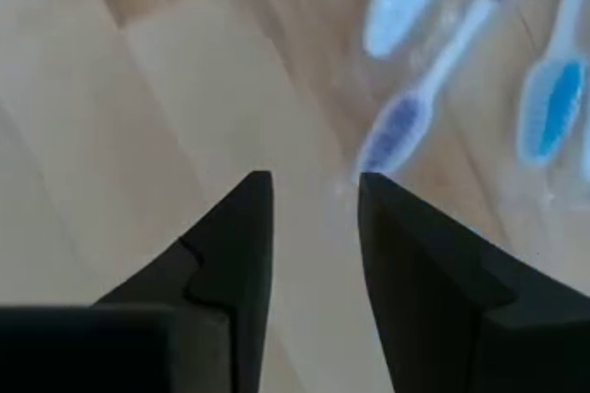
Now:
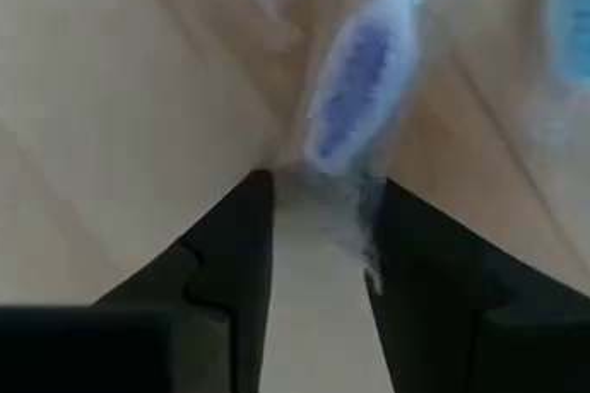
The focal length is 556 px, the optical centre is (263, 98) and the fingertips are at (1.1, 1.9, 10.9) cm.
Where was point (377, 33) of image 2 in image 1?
[412, 104]
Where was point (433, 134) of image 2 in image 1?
[439, 181]
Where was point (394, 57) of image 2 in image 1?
[419, 120]
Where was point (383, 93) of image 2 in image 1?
[409, 140]
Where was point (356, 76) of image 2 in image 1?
[395, 128]
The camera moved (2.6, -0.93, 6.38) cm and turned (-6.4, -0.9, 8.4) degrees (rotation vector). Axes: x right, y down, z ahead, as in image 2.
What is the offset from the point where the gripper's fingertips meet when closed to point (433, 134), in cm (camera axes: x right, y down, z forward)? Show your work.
Same point in image 1: (439, 181)
Lens distortion: small
With the camera's turn undone = (439, 181) rotated by (6.4, 0.9, -8.4) degrees = (453, 92)
Shift in y = 92 - 134 = -42 px
Pixels from centre = 92 - 98 = -6 px
Depth = (focal length × move down - pixels from centre × move ahead) / shift = (556 × (-0.93) - (-6) × 6.38) / (-42) = (-517.08 - (-38.28)) / (-42) = -478.8 / (-42) = 11.4 cm
Right of the camera = (x - centre x) × depth / focal length = (433 - 263) × 11.4 / 556 = 3.5 cm
Down from the camera = (y - centre y) × depth / focal length = (134 - 98) × 11.4 / 556 = 0.7 cm
From the fingertips = (right, down, depth) - fingertips = (3.5, 0.7, 11.4) - (1.1, 1.9, 10.9) = (2.4, -1.2, 0.5) cm
Is that point where the fingertips would close? maybe
